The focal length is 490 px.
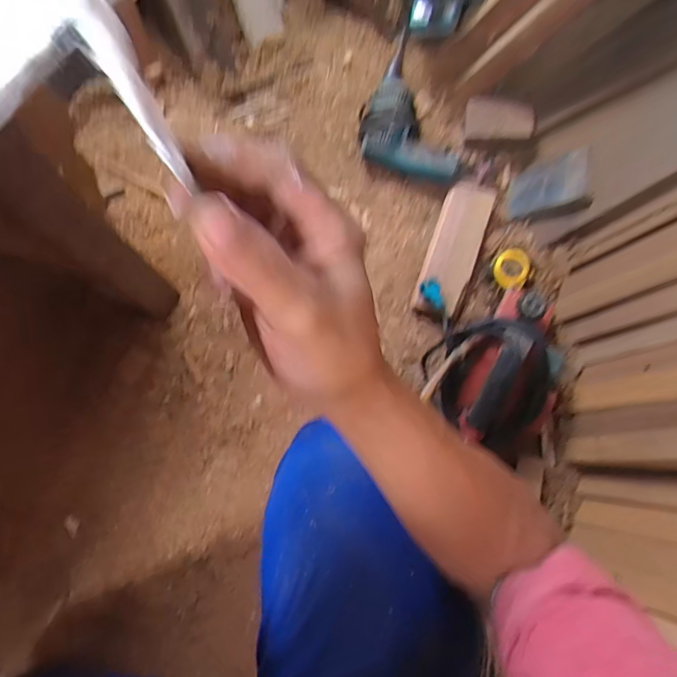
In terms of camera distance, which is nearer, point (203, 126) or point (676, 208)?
point (676, 208)

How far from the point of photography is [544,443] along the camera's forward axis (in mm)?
735

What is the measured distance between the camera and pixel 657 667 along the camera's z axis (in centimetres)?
24.9

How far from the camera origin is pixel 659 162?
0.651 meters

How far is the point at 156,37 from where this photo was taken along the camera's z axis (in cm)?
91.7

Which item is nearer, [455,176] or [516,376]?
[516,376]

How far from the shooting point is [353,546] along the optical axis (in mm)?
388

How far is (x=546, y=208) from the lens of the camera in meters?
0.771

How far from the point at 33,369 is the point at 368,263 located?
0.547m

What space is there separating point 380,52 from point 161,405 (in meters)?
0.734

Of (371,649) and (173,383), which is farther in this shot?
(173,383)

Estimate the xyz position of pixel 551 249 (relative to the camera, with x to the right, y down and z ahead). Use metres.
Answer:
(0.334, -0.140, 0.771)

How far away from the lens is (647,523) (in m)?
0.601

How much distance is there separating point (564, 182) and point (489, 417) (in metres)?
0.387

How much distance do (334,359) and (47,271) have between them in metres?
0.673

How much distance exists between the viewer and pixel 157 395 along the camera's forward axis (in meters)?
0.787

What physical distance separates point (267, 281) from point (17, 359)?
68.4 centimetres

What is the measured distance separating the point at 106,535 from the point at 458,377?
572 millimetres

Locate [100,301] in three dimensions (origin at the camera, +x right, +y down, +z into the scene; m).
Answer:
(-0.374, -0.058, 0.773)

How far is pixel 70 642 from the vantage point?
0.683m

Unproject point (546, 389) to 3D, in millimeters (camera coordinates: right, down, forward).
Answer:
(293, 72, 694)

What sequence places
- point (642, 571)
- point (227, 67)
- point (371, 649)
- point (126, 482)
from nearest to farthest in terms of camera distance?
1. point (371, 649)
2. point (642, 571)
3. point (126, 482)
4. point (227, 67)

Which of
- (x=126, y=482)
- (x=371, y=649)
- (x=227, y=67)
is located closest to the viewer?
(x=371, y=649)
